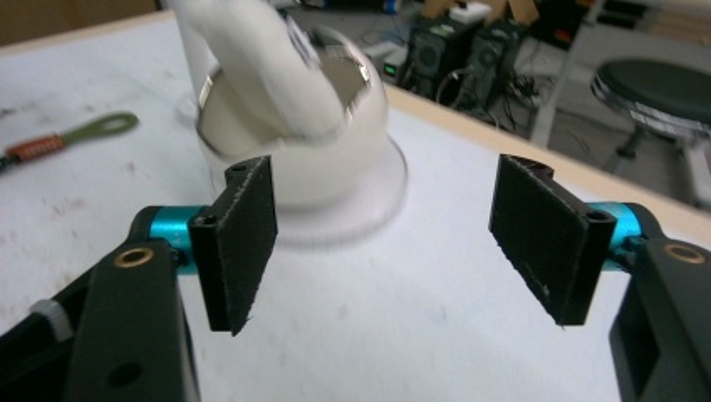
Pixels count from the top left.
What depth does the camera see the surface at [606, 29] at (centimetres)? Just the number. 146.0
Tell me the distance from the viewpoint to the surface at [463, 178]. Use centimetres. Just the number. 33.4
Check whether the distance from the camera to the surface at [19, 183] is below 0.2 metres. no
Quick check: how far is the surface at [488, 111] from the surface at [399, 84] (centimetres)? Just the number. 44.6
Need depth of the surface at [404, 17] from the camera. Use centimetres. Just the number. 261.0
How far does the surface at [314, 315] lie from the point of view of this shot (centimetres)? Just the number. 22.7
